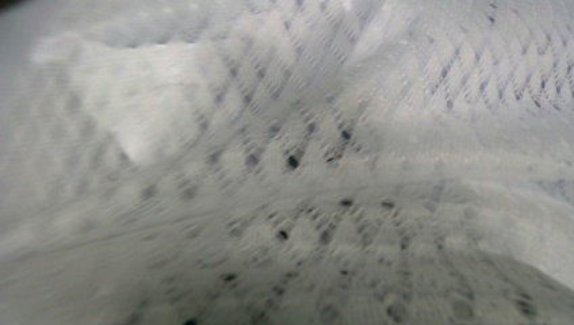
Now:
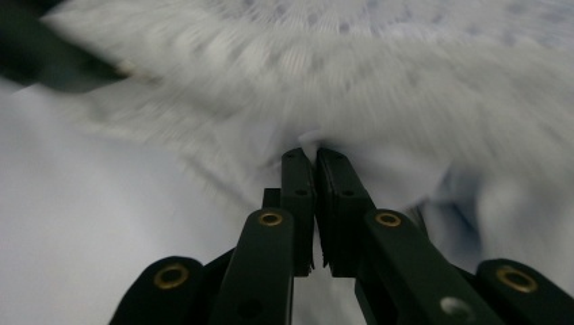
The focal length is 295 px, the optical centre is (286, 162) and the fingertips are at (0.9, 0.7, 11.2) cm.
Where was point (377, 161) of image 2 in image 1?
[250, 276]
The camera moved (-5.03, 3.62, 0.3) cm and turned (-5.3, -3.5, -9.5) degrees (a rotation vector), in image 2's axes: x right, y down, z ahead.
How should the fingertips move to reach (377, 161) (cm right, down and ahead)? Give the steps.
Same point in image 1: (250, 276)
Lens distortion: small
Without the rotation = (250, 276) rotated by (5.3, 3.5, 9.5) degrees = (253, 239)
Parallax in x = 253 − 377 = -124 px
Pixels from centre = 253 − 286 = -33 px
Depth = (focal length × move right − pixels from centre × move ahead) ÷ parallax = (295 × (-5.03) − (-33) × 0.3) ÷ (-124) = (-1483.85 − (-9.9)) ÷ (-124) = -1473.95 ÷ (-124) = 11.9 cm
Right of the camera = (x − centre x) × depth ÷ focal length = (377 − 286) × 11.9 ÷ 295 = 3.7 cm
Down from the camera = (y − centre y) × depth ÷ focal length = (161 − 162) × 11.9 ÷ 295 = 0.0 cm
Offset = (right, down, depth) − fingertips = (3.7, 0.0, 11.9) − (0.9, 0.7, 11.2) = (2.8, -0.7, 0.7) cm
Would closing now pinch that exact spot? maybe
